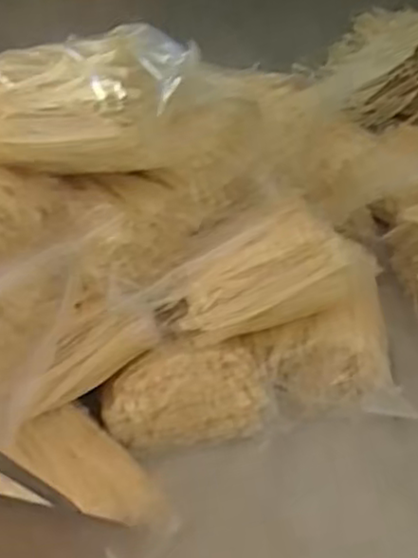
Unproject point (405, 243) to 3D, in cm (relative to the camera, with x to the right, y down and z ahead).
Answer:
(51.1, -9.2, 182.3)

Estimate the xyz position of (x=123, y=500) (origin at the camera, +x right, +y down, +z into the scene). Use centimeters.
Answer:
(-15.6, 40.4, 127.0)

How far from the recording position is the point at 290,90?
62.82 inches

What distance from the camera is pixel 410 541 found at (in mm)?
1356

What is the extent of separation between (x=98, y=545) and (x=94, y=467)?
0.45 m

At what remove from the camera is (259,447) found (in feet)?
4.76

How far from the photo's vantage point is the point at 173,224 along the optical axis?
1427 mm

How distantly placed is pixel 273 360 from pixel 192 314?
0.717ft

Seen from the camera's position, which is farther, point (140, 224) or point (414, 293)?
point (414, 293)

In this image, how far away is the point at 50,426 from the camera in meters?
1.29

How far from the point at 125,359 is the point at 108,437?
15.7 centimetres

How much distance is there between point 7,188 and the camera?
1.22 meters

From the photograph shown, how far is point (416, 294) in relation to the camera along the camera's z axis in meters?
1.76

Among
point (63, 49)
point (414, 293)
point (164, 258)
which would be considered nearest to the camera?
point (63, 49)

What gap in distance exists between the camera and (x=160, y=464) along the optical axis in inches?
57.56

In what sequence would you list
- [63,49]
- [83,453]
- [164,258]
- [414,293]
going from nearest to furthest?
[63,49] → [83,453] → [164,258] → [414,293]

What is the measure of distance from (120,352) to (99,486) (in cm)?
26.2

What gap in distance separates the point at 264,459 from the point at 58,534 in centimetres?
65.6

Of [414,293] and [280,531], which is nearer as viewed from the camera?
[280,531]

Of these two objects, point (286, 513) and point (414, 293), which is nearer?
point (286, 513)

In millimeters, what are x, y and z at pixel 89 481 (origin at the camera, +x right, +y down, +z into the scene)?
(-216, 365, 1249)

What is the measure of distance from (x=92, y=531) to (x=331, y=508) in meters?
0.68

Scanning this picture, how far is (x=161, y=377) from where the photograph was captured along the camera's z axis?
1.39 metres
